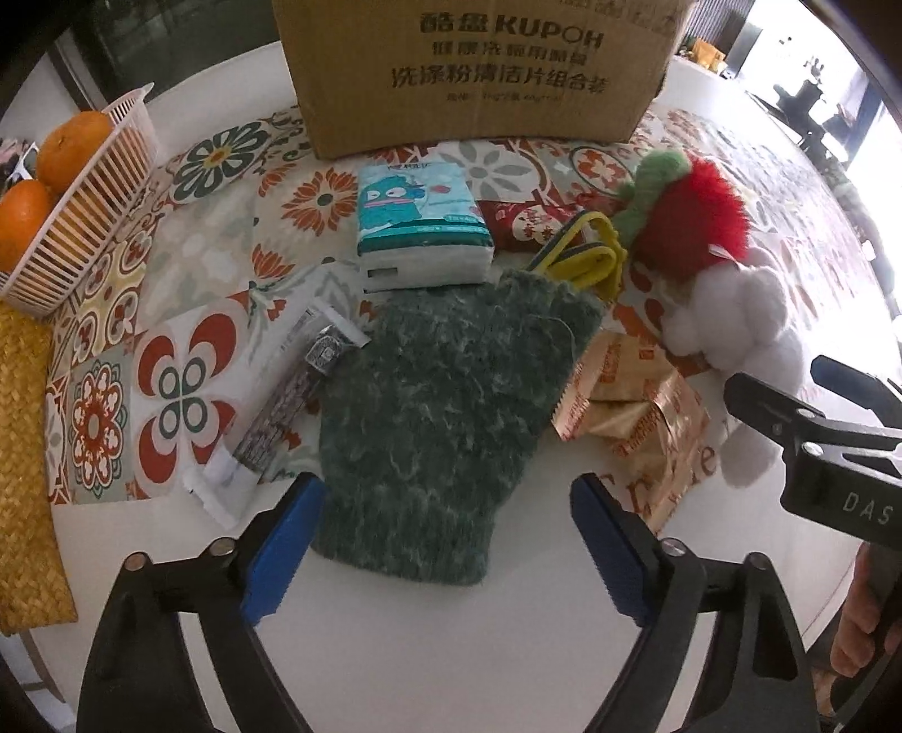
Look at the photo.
Input: Tell me how far it is between the green fuzzy knit mitten at (446, 412) and the yellow strap at (592, 260).
A. 1.2 inches
B. 1.8 inches
C. 3.9 inches
D. 2.6 inches
Output: C
Input: Tell me how far it is between the long wrapped bar at (288, 406) and the tissue pack at (423, 226).
A. 3.6 inches
B. 1.6 inches
Output: A
Input: How wide is the green fuzzy knit mitten, for grasping purposes?
A. 2.2 inches
B. 3.3 inches
Output: B
Input: Depth-wise, which is further back, the tissue pack or the yellow strap?
A. the yellow strap
B. the tissue pack
Output: A
